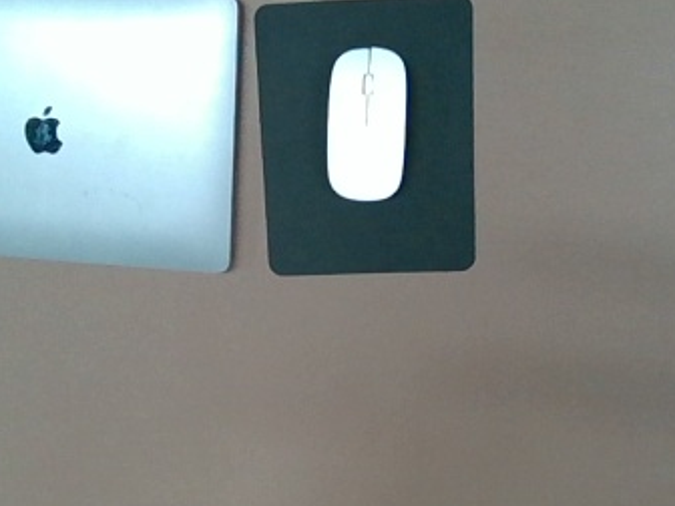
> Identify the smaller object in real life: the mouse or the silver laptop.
mouse
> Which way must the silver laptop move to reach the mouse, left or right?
right
